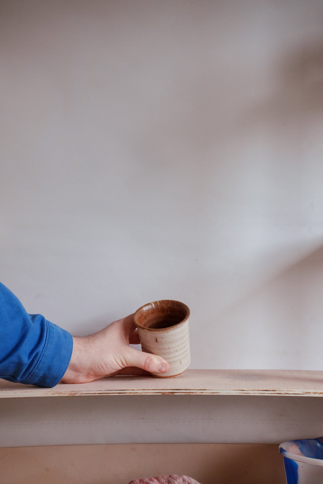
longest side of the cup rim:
0.083 meters
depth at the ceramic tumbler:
0.559 meters
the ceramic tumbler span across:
0.073 meters
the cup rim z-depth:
0.567 meters
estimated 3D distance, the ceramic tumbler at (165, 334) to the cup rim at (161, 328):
0.011 meters
